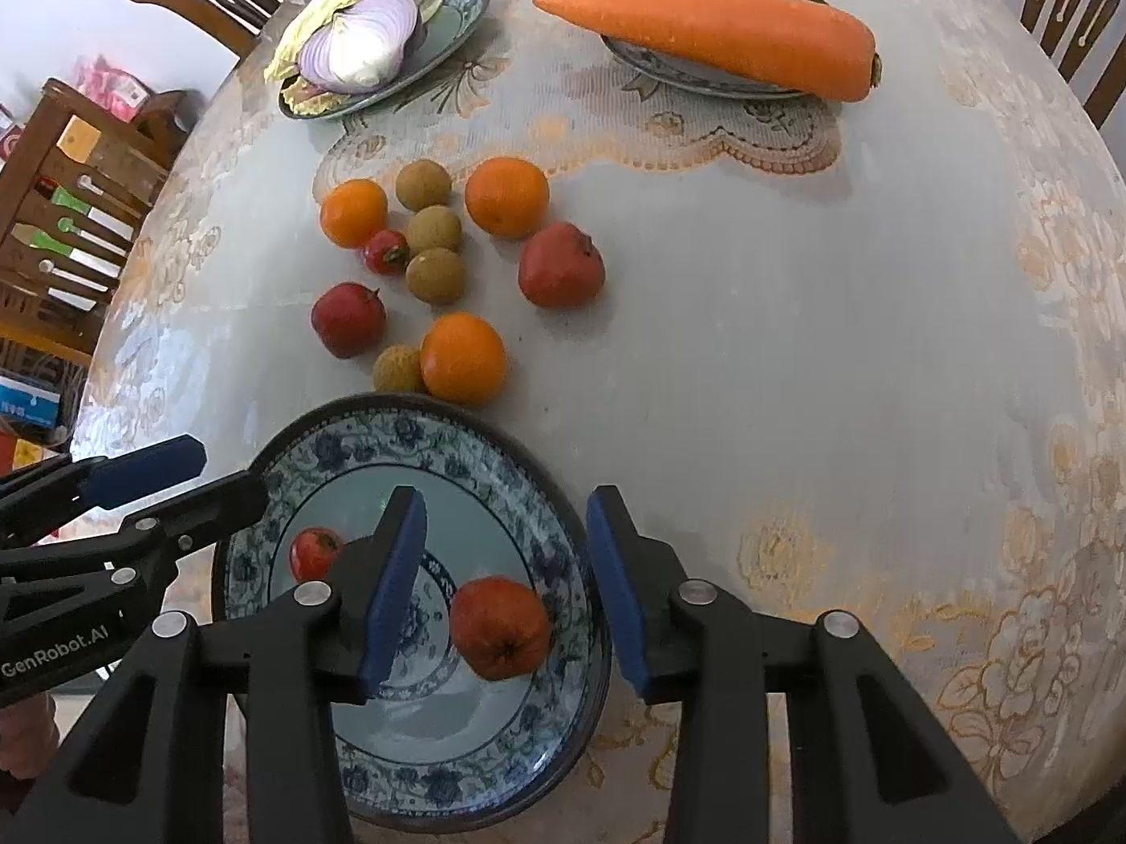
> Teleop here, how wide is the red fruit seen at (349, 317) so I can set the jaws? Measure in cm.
Something like 3.1 centimetres.
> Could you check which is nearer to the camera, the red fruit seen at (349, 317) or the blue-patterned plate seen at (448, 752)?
The blue-patterned plate is nearer the lens.
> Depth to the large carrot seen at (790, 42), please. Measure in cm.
Its depth is about 14.3 centimetres.
